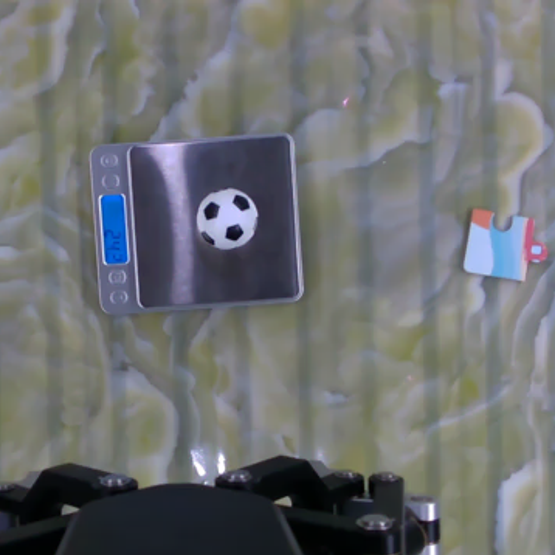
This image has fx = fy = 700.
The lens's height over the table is 45.5 cm.
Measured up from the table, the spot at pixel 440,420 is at 0.0 cm.
